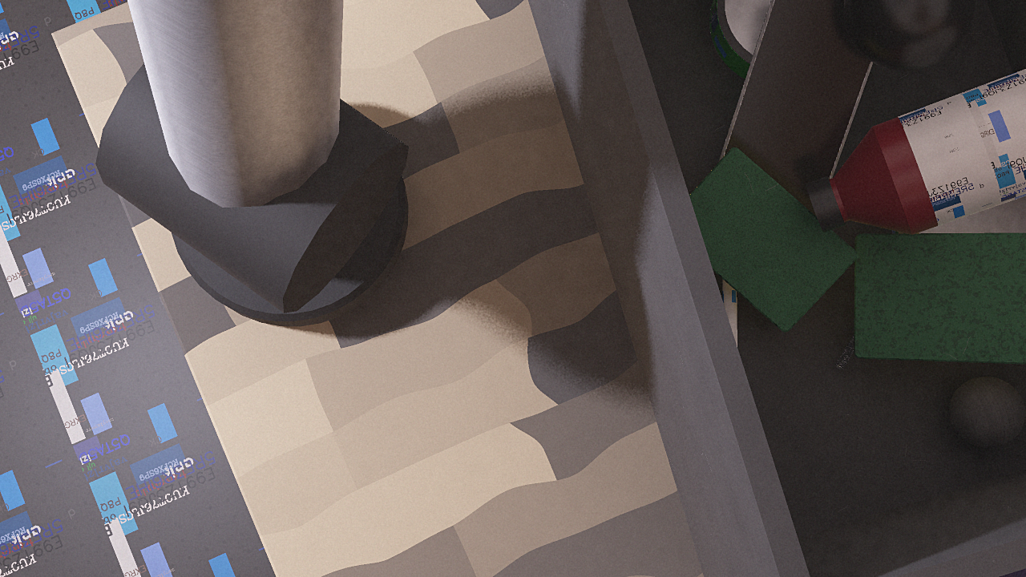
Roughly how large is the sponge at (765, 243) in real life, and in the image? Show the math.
Actual span ≈ 9.7 cm
Edges: (698, 185), (822, 294)
Span in the image = √((822 − 698)² + (294 − 185)²) = 165 px
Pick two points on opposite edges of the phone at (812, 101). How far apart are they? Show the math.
Actual span ≈ 7.0 cm
Edges: (744, 79), (854, 115)
Span in the image = √((854 − 744)² + (115 − 79)²) = 116 px
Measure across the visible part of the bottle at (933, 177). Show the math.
Actual span ≈ 6.4 cm
Edges: (909, 112), (950, 221)
Span in the image = √((950 − 909)² + (221 − 112)²) = 116 px
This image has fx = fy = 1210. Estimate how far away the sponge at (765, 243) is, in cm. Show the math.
Distance from the camera = focal length × actual span ÷ span in the image = 1210 × 9.7 ÷ 165 = 71.1 cm
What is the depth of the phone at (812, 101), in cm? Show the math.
Distance from the camera = focal length × actual span ÷ span in the image = 1210 × 7.0 ÷ 116 = 73.0 cm
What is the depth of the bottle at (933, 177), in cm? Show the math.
Distance from the camera = focal length × actual span ÷ span in the image = 1210 × 6.4 ÷ 116 = 66.8 cm
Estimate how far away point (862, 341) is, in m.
0.720
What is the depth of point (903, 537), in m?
0.620
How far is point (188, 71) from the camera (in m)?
0.464
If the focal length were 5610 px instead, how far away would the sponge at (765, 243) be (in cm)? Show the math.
Distance from the camera = focal length × actual span ÷ span in the image = 5610 × 9.7 ÷ 165 = 329.8 cm
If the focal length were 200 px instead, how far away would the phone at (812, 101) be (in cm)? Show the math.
Distance from the camera = focal length × actual span ÷ span in the image = 200 × 7.0 ÷ 116 = 12.1 cm
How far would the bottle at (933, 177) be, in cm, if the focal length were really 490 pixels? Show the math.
Distance from the camera = focal length × actual span ÷ span in the image = 490 × 6.4 ÷ 116 = 27.0 cm
